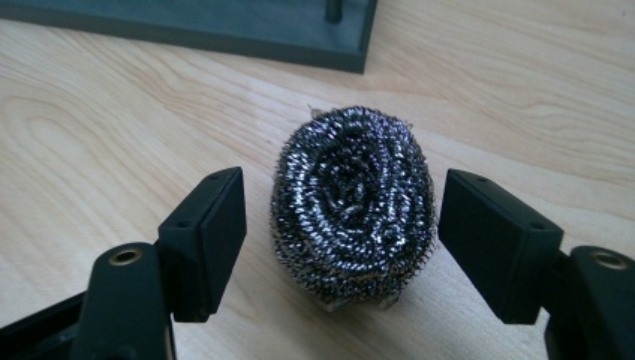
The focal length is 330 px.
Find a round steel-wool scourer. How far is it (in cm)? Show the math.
Pixel: (352, 206)
Opposite edges: (345, 108), (358, 300)
Size in pixels = √((358 - 345)² + (300 - 108)²) = 192 px
Physical size ≈ 5.9 cm
Distance from the camera = focal length × physical size / size in pixels = 330 × 5.9 / 192 = 10.1 cm
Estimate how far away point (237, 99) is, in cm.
16.5
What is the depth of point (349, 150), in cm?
10.0
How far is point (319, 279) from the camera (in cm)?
9.5
